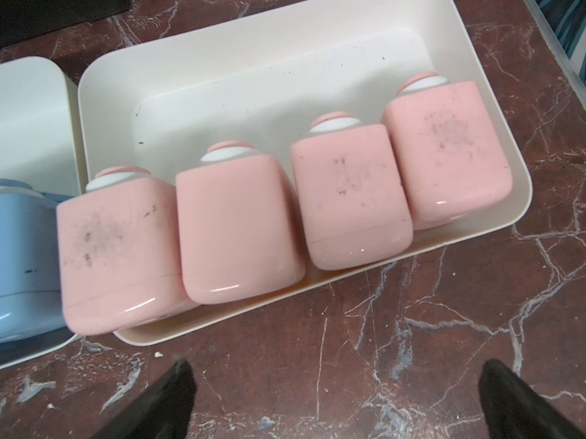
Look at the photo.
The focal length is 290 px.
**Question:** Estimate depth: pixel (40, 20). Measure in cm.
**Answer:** 27.0 cm

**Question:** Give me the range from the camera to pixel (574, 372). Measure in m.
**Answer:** 0.180 m

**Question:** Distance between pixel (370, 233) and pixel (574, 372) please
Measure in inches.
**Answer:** 7.4 in

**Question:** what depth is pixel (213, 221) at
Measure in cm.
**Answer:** 15.0 cm

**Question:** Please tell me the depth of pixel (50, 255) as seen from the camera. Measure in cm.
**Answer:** 17.7 cm

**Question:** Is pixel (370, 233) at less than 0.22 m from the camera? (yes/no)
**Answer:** Yes

